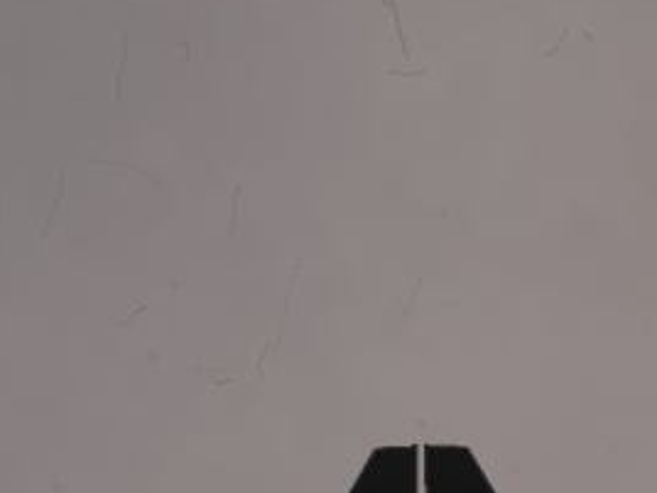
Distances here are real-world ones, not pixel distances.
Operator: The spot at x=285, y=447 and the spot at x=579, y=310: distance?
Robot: About 10.3 centimeters
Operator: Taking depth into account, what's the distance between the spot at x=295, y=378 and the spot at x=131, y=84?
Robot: About 9.8 centimeters
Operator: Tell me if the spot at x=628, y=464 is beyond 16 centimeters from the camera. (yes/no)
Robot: Yes
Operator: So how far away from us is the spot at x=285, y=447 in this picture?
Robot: About 27.2 centimeters
